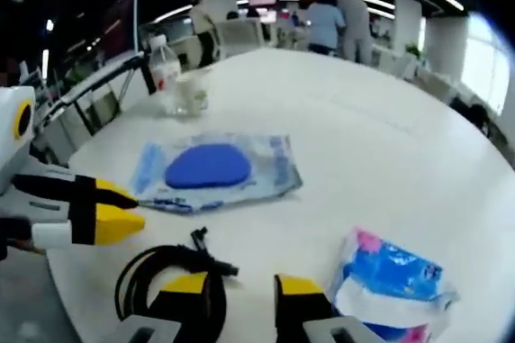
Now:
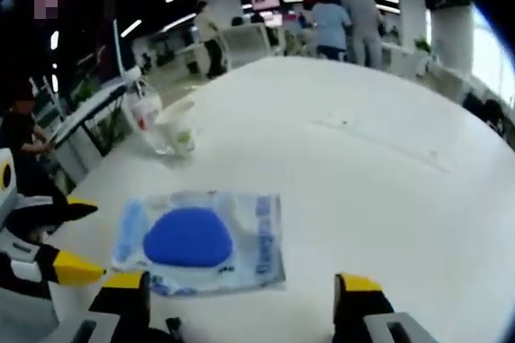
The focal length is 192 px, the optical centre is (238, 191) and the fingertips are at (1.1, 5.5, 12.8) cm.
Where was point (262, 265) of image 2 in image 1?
[280, 179]
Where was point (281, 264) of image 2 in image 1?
[297, 174]
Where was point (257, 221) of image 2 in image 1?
[271, 150]
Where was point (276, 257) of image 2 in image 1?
[292, 171]
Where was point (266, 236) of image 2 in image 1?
[281, 157]
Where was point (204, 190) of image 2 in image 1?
[222, 132]
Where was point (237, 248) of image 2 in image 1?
[255, 170]
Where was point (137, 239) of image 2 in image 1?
[157, 173]
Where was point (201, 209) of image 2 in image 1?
[220, 144]
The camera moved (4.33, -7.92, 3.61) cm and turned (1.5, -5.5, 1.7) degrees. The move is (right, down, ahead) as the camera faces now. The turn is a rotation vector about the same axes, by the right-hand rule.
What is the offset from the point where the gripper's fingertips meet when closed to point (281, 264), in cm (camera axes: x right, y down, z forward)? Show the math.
Same point in image 1: (297, 174)
Lens distortion: too large to triangulate
Depth by eye ≈ 15.6 cm
Right of the camera ≈ 3.7 cm
Down from the camera ≈ 6.4 cm
Offset = (right, down, depth) − fingertips = (3.7, 6.4, 15.6) − (1.1, 5.5, 12.8) = (2.6, 0.9, 2.8) cm
Would the fingertips close on that exact spot? no
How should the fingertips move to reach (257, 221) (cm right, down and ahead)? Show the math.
Same point in image 1: (271, 150)
Lens distortion: small
Without the rotation = (271, 150) rotated by (-1.5, 5.5, -1.7) degrees = (289, 153)
Shift in y = 153 − 221 = -68 px
Pixels from centre = 153 − 191 = -38 px
Depth = (focal length × move down − pixels from centre × move ahead) ÷ shift = (192 × (-7.92) − (-38) × 3.61) ÷ (-68) = (-1520.64 − (-137.18)) ÷ (-68) = -1383.46 ÷ (-68) = 20.3 cm
Right of the camera = (x − centre x) × depth ÷ focal length = (257 − 238) × 20.3 ÷ 192 = 2.0 cm
Down from the camera = (y − centre y) × depth ÷ focal length = (221 − 191) × 20.3 ÷ 192 = 3.2 cm
Offset = (right, down, depth) − fingertips = (2.0, 3.2, 20.3) − (1.1, 5.5, 12.8) = (0.9, -2.3, 7.5) cm
Would the fingertips close on that exact spot? no
